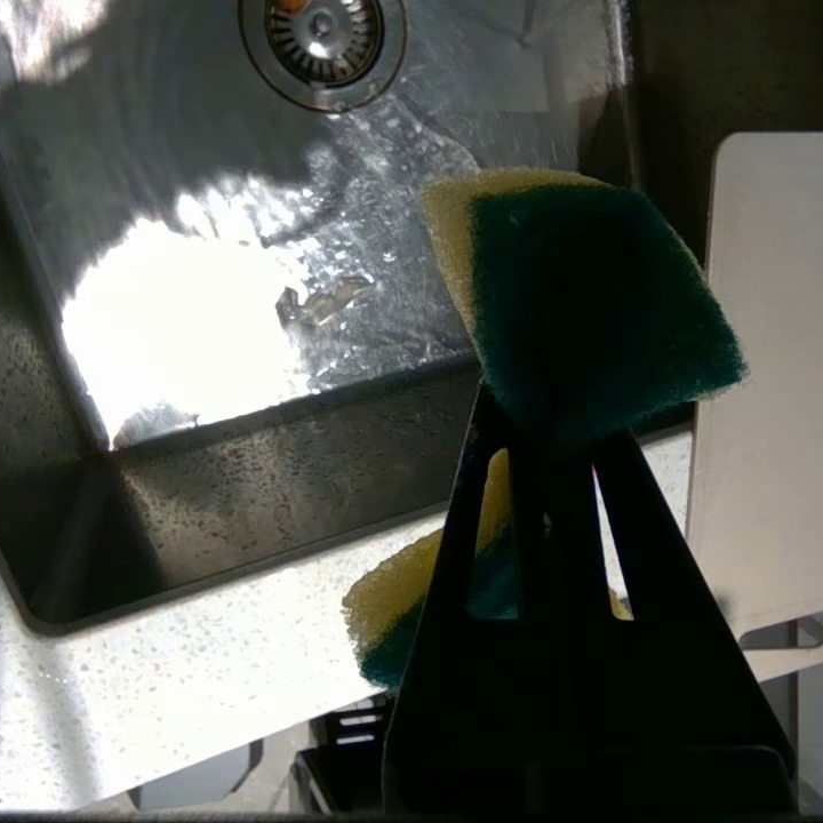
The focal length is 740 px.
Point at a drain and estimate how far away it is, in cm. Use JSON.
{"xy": [326, 44], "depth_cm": 52.4}
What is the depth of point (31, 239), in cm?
48.7
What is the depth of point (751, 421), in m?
0.467
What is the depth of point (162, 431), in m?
0.552
